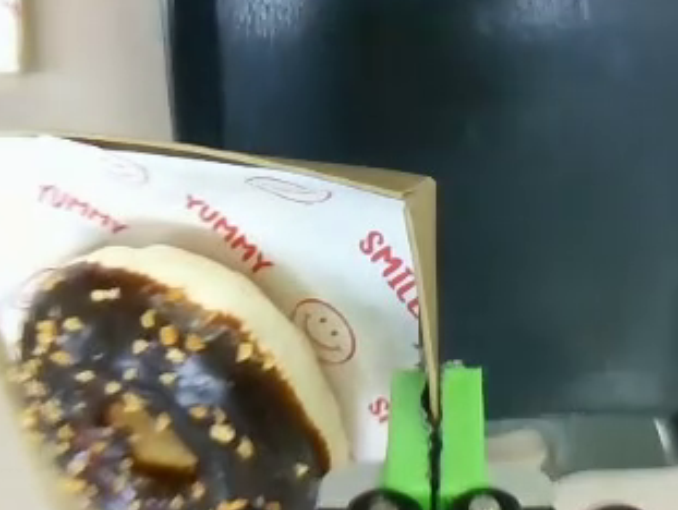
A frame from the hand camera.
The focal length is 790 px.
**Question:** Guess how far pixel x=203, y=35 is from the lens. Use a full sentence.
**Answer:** Along the camera's viewing axis, pixel x=203, y=35 is 14.3in out.

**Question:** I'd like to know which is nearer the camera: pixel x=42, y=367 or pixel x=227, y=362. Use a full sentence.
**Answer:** Pixel x=42, y=367 and pixel x=227, y=362 differ in depth, and the closer of them is pixel x=227, y=362.

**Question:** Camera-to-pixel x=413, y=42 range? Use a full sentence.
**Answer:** Seen from the camera, pixel x=413, y=42 lies at a depth of 14.1in.

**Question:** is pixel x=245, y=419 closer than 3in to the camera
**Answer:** No

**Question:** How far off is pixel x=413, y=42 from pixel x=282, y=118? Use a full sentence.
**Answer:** The 3D distance between pixel x=282, y=118 and pixel x=413, y=42 comes to 2.9in.

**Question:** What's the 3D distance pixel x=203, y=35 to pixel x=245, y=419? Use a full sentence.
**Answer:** The distance separating pixel x=203, y=35 and pixel x=245, y=419 is roughly 9.6in.

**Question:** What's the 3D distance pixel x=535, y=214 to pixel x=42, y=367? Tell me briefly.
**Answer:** Straight-line distance, pixel x=535, y=214 to pixel x=42, y=367: 10.4in.

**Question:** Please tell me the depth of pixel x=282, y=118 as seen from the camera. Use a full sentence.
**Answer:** Along the camera's viewing axis, pixel x=282, y=118 is 14.9in out.

